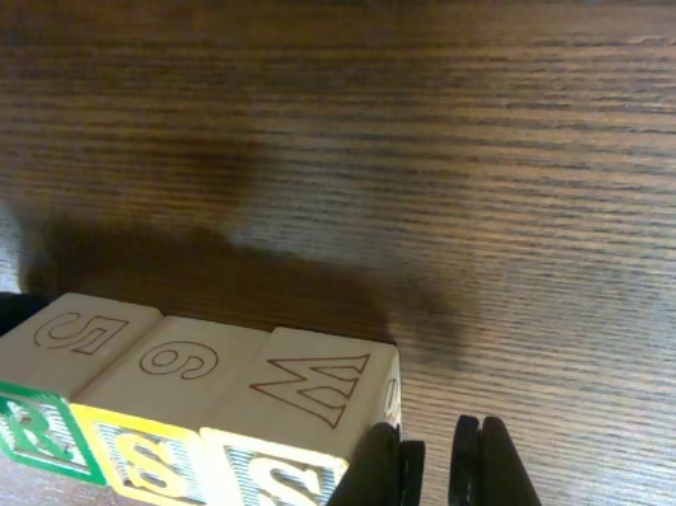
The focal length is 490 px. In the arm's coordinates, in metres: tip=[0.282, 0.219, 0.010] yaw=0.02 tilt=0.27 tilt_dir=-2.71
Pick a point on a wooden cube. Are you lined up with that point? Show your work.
Wooden cube: at (20, 379)
Going straight down, the gripper lands at: (425, 380)
Gap right in the picture ~ -0.080 m
Gap up in the picture ~ 0.007 m
Picture right, in the arm's axes = (cos(yaw), sin(yaw)) = (cos(0.02), sin(0.02)) = (1.000, 0.020)
Picture up, in the arm's axes = (-sin(yaw), cos(yaw)) = (-0.020, 1.000)
Move = gap right * picture right + gap up * picture up = -0.080 * (1.000, 0.020) + 0.007 * (-0.020, 1.000) = (-0.080, 0.005) m
Goal = tip + move = (0.282, 0.219) + (-0.080, 0.005) = (0.202, 0.224) m
Distance to move = sqrt((-0.080)**2 + 0.005**2) = 0.080 m
Lined up (within 0.02 m)? 0.080 >= 0.02, so no
